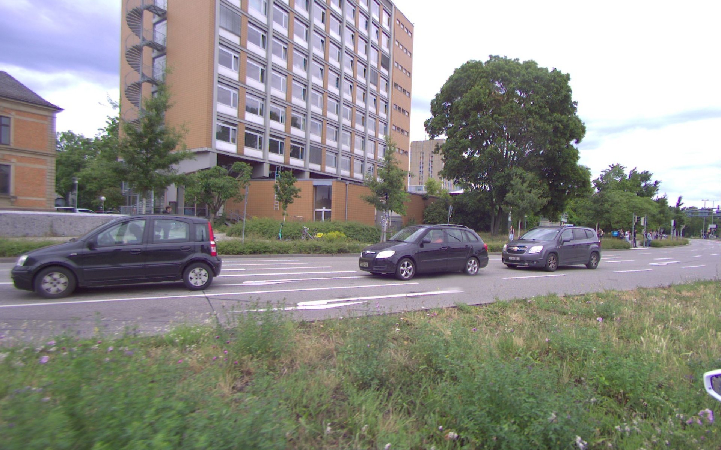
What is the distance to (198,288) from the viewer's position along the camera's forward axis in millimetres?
7407

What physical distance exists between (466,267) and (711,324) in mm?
6181

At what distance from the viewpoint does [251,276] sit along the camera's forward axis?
9260 millimetres

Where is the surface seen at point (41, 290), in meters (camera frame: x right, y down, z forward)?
(-5.55, 1.03, 6.37)

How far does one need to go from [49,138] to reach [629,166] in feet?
318

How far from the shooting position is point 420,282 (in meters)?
8.65

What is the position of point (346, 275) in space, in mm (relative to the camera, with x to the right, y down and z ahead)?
(-438, 1227, 9862)

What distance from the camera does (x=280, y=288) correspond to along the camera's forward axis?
7.47m

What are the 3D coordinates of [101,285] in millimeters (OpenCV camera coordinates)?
(-5294, 1116, 7480)

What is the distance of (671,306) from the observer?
6.17 metres

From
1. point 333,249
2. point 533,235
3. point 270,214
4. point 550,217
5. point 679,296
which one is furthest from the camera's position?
point 550,217

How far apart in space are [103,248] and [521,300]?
753 centimetres

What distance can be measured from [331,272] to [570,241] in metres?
9.57

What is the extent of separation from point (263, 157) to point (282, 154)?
3.42m

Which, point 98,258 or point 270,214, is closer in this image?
point 98,258

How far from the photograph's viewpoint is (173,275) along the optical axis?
7.45 meters

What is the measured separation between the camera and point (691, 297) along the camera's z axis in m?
6.86

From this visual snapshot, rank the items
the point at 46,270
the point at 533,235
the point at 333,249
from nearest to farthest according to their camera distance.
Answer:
the point at 46,270
the point at 533,235
the point at 333,249

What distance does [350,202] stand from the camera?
35.4m

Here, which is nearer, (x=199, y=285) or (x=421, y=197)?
(x=199, y=285)

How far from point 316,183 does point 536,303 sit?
3024 centimetres

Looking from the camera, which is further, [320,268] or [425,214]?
[425,214]

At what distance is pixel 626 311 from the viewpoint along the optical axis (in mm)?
5891
